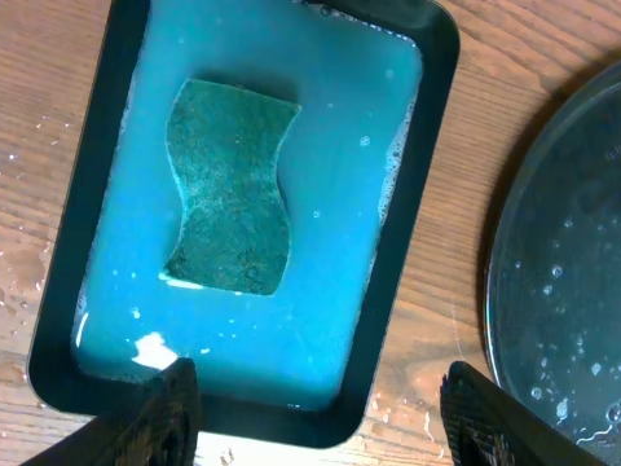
### The surface at 500,299 vs the surface at 193,100: is the first one nearer the camera? True or false?
False.

### Can you see the teal tray? True or false?
True.

### What's the distance from my viewpoint to the surface at 303,297 (centimetres)? Roughly is fine.
28

### Is there a green sponge in this image? True or false?
True.

